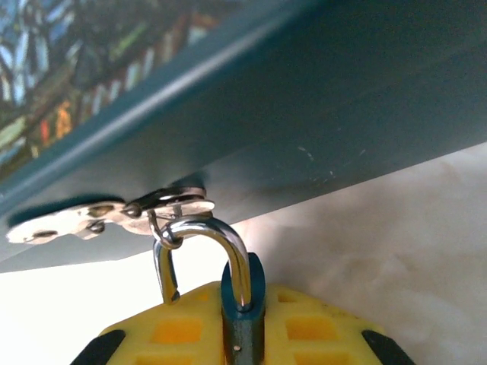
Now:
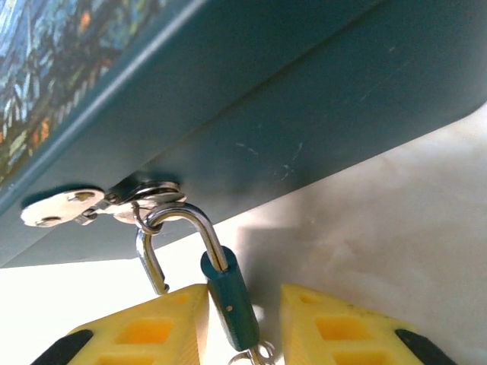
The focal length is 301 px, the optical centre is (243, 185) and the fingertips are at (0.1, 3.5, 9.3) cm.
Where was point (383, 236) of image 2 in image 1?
[443, 251]
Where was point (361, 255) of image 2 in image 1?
[417, 273]
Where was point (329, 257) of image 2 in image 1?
[375, 273]
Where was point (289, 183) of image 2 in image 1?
[332, 188]
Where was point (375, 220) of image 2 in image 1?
[433, 234]
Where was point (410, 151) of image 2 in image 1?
[477, 157]
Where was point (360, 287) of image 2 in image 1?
[414, 310]
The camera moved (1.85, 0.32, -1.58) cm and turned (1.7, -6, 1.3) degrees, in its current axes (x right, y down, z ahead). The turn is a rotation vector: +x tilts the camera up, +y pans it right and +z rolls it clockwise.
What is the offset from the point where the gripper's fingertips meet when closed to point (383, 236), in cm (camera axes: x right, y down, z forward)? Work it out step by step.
In image 1: (443, 251)
Lens distortion: small
Without the rotation = (443, 251) rotated by (-1.7, 6, -1.3) degrees = (495, 261)
Shift in x = 495 - 383 = 112 px
Pixels from centre = 495 - 243 = 252 px
Depth = (focal length * move right - pixels from centre * move ahead) / shift = (301 * 1.85 - 252 * (-1.58)) / 112 = (556.85 - (-398.16)) / 112 = 955.01 / 112 = 8.5 cm
Right of the camera = (x - centre x) * depth / focal length = (383 - 243) * 8.5 / 301 = 4.0 cm
Down from the camera = (y - centre y) * depth / focal length = (236 - 185) * 8.5 / 301 = 1.4 cm
Offset = (right, down, depth) - fingertips = (4.0, 1.4, 8.5) - (0.1, 3.5, 9.3) = (3.9, -2.1, -0.8) cm
If I closed now, would that point be between the fingertips? no
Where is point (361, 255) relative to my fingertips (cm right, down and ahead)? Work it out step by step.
In image 1: (417, 273)
Lens distortion: small
Without the rotation = (417, 273) rotated by (-1.7, 6, -1.3) degrees = (466, 285)
Shift in x = 466 - 361 = 105 px
Pixels from centre = 466 - 243 = 223 px
Depth = (focal length * move right - pixels from centre * move ahead) / shift = (301 * 1.85 - 223 * (-1.58)) / 105 = (556.85 - (-352.34)) / 105 = 909.19 / 105 = 8.7 cm
Right of the camera = (x - centre x) * depth / focal length = (361 - 243) * 8.7 / 301 = 3.4 cm
Down from the camera = (y - centre y) * depth / focal length = (255 - 185) * 8.7 / 301 = 2.0 cm
Offset = (right, down, depth) - fingertips = (3.4, 2.0, 8.7) - (0.1, 3.5, 9.3) = (3.3, -1.5, -0.6) cm
If I closed now, would that point be between the fingertips? maybe
